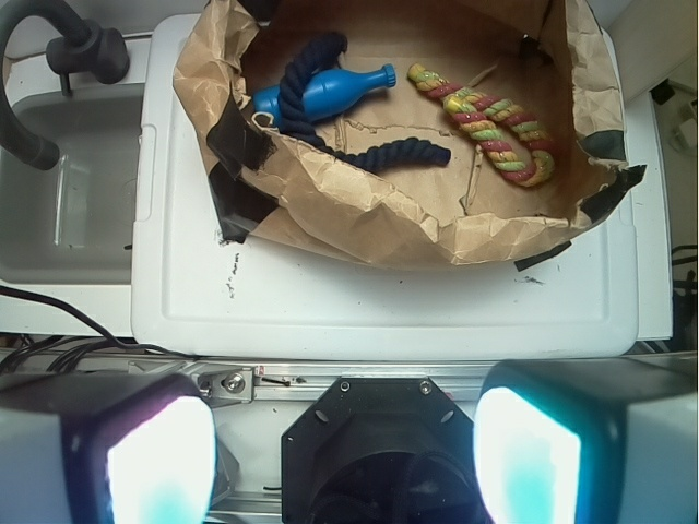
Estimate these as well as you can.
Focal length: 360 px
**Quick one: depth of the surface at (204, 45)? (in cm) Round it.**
The camera is 21 centimetres from the surface at (204, 45).

